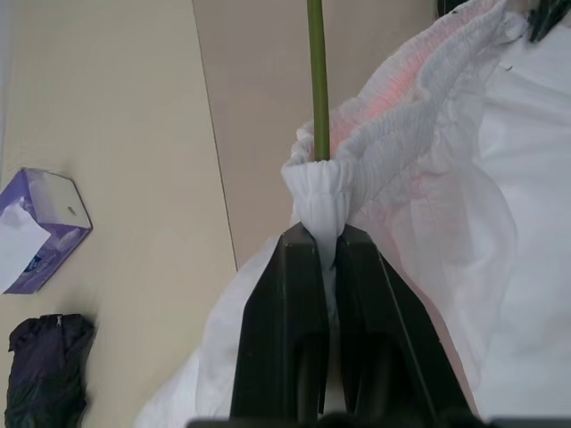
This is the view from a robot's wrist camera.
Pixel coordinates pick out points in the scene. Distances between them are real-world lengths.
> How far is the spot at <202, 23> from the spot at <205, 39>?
26 millimeters
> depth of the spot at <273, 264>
72 millimeters
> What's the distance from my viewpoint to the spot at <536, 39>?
224 millimeters
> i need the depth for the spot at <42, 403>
329 millimeters
